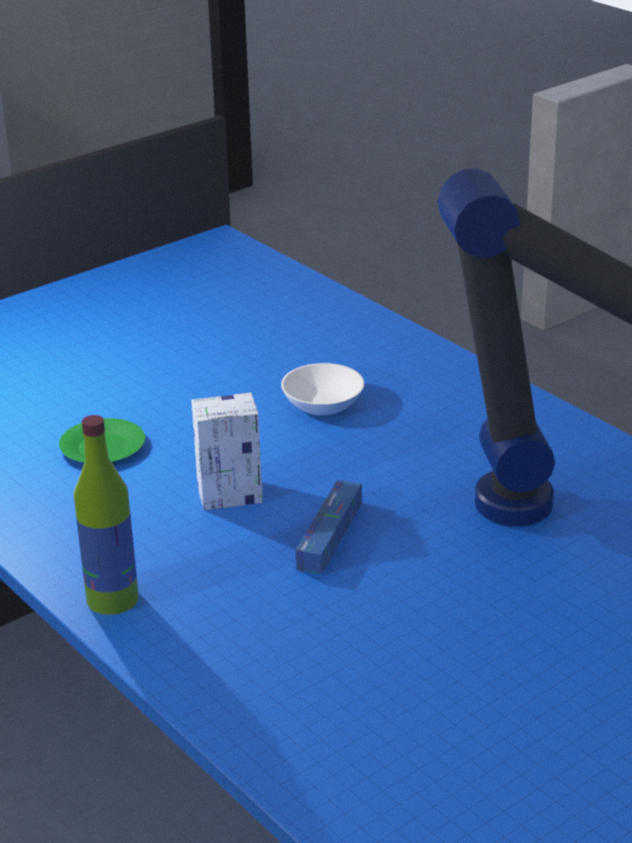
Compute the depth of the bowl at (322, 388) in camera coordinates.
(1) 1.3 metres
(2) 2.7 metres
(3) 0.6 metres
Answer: 2
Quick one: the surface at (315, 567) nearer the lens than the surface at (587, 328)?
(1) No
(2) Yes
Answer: 2
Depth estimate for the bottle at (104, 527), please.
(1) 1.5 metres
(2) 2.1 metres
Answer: 2
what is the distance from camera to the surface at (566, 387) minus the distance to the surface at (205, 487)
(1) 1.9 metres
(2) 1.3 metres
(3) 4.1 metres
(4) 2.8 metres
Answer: 1
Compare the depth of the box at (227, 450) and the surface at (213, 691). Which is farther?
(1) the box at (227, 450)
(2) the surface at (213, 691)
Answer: 1
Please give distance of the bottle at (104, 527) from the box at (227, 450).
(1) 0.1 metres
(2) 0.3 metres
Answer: 2
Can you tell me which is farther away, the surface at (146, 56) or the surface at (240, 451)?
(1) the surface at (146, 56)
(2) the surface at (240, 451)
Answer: 1
